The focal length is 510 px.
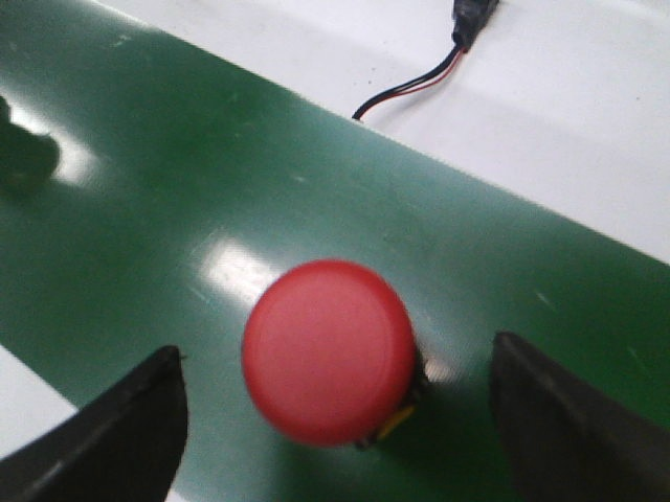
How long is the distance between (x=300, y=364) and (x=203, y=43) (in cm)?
27.5

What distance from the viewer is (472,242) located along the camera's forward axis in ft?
0.599

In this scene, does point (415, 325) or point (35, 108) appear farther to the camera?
point (35, 108)

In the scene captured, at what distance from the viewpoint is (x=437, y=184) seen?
191 mm

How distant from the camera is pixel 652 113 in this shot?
0.260 meters

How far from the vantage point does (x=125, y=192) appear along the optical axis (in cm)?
21.3

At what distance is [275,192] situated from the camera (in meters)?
0.201

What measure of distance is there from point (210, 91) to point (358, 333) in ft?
0.503

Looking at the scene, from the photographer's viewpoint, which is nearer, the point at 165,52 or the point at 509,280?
the point at 509,280

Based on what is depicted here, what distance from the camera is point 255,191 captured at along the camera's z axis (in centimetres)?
20.3

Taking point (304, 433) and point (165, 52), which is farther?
point (165, 52)

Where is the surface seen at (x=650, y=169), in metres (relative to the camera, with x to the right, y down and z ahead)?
(0.154, -0.033, 0.252)

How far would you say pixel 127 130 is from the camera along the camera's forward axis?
222mm

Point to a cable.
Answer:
[428, 77]

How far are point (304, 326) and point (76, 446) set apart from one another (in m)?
0.045

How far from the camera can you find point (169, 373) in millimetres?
101

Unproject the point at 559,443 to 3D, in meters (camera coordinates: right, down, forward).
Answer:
(0.037, 0.033, 0.085)

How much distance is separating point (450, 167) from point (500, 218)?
0.026 metres
